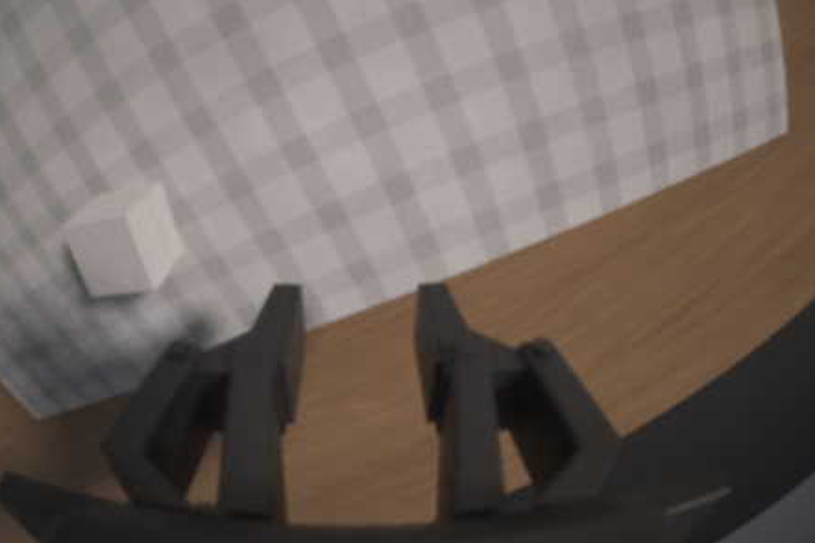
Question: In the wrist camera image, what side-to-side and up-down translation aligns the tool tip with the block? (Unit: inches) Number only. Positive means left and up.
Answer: (2.7, 0.6)

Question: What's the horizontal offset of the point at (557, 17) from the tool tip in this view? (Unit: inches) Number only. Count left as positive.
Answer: -2.4

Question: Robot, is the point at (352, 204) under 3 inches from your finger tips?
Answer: yes

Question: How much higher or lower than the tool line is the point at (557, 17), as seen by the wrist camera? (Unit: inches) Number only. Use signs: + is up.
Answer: 3.1

